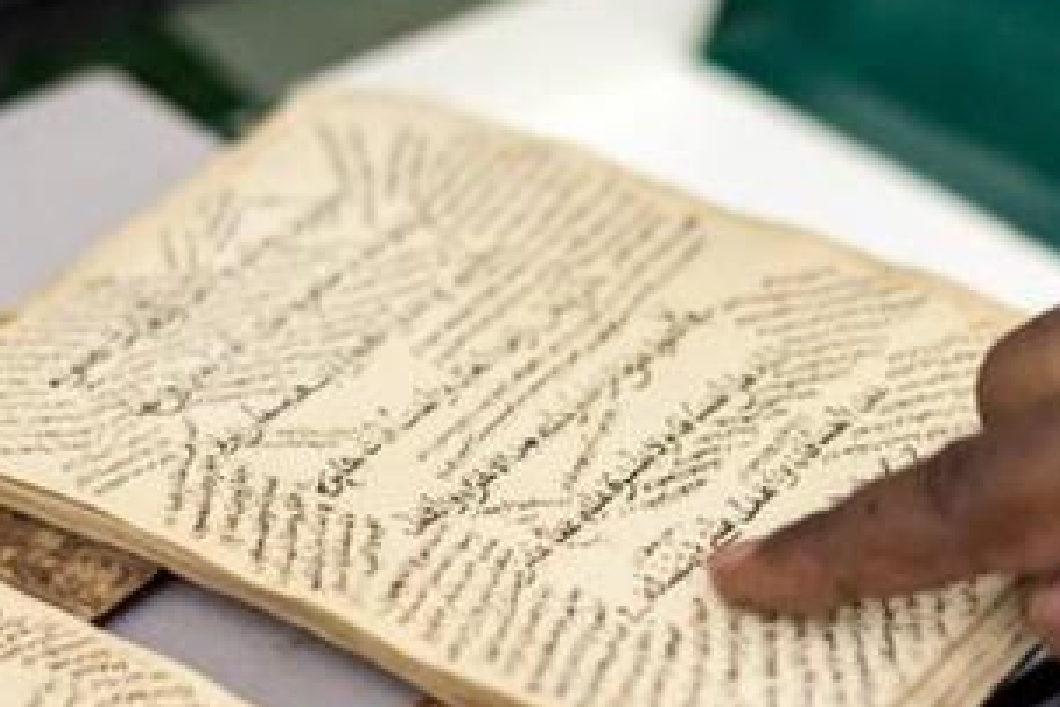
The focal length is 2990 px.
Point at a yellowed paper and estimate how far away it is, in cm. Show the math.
Pixel: (509, 442)
Opposite edges: (26, 306), (1023, 631)
Span in pixels = √((1023 − 26)² + (631 − 306)²) = 1049 px
True span ≈ 16.5 cm
Depth = focal length × true span ÷ span in pixels = 2990 × 16.5 ÷ 1049 = 47.0 cm
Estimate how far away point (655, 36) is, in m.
0.636
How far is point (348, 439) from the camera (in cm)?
46.7
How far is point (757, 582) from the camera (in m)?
0.431
